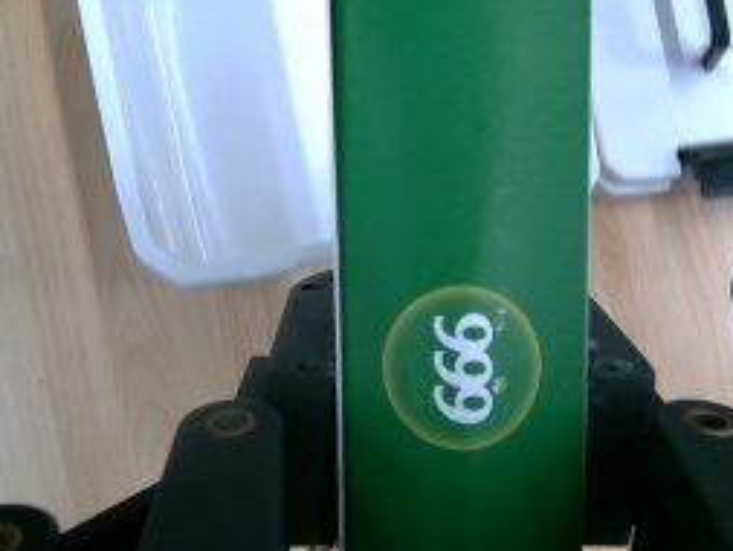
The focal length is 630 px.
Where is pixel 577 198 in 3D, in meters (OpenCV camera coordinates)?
(0.023, -0.008, 0.068)

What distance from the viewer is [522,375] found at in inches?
2.70

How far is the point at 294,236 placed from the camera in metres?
0.346

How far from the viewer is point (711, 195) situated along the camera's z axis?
14.09 inches

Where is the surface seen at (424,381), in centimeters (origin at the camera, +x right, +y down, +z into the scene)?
(0.6, 1.2, 6.9)

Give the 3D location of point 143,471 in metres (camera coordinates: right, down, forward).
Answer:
(-0.115, 0.101, 0.325)

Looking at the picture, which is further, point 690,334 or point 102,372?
point 690,334

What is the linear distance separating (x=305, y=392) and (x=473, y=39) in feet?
0.153

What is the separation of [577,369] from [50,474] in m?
0.321

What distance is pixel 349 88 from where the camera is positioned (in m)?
0.068

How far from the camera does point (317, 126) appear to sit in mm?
354

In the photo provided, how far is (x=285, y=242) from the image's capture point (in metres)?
0.345

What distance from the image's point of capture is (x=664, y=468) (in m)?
0.067

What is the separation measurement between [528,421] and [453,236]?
0.022 metres

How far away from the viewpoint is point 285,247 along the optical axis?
344 mm

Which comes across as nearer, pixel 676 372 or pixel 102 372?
pixel 102 372

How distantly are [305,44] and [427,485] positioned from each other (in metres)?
0.327

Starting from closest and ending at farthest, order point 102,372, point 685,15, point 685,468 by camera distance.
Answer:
point 685,468 < point 102,372 < point 685,15

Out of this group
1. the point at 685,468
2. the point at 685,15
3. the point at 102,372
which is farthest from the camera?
the point at 685,15

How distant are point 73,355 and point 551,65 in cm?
31.4

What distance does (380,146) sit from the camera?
68mm

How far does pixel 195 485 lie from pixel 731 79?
42.1cm

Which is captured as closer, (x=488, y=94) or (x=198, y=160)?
(x=488, y=94)
